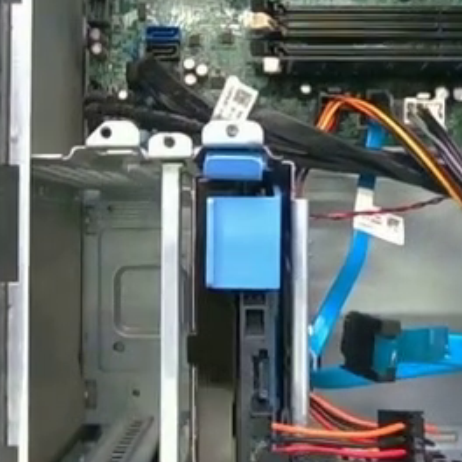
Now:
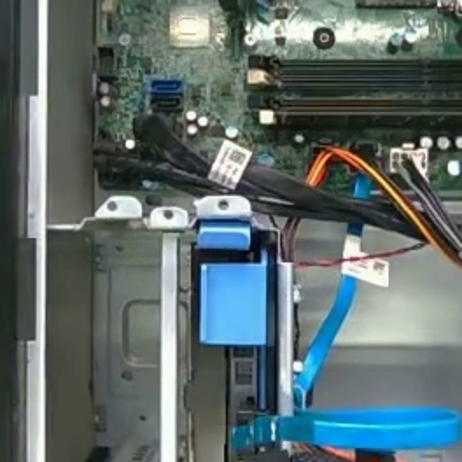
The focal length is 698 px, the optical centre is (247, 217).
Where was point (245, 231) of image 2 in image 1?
[257, 160]
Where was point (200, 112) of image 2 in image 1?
[198, 61]
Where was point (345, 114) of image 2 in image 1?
[356, 60]
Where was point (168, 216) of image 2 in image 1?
[169, 143]
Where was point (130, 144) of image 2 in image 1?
[123, 95]
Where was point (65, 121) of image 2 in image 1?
[53, 61]
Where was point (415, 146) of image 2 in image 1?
[430, 96]
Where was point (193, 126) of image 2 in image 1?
[191, 76]
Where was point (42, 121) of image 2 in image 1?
[26, 36]
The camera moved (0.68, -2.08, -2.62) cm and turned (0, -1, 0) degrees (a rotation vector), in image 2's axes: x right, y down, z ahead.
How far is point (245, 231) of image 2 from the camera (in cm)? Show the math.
In image 1: (257, 160)
Lens distortion: small
With the camera's turn undone = (257, 160) rotated by (0, 1, 0) degrees = (269, 160)
Shift in y = 160 − 231 = -71 px
Pixels from centre = 160 − 217 = -57 px
Depth = (focal length × move down − pixels from centre × move ahead) ÷ shift = (698 × (-2.08) − (-57) × (-2.62)) ÷ (-71) = (-1451.84 − 149.34) ÷ (-71) = -1601.18 ÷ (-71) = 22.6 cm
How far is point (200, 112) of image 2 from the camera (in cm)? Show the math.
In image 1: (198, 61)
Lens distortion: small
With the camera's turn undone = (198, 61) rotated by (0, 1, 0) degrees = (210, 61)
Shift in y = 61 − 112 = -51 px
Pixels from centre = 61 − 217 = -156 px
Depth = (focal length × move down − pixels from centre × move ahead) ÷ shift = (698 × (-2.08) − (-156) × (-2.62)) ÷ (-51) = (-1451.84 − 408.72) ÷ (-51) = -1860.56 ÷ (-51) = 36.5 cm
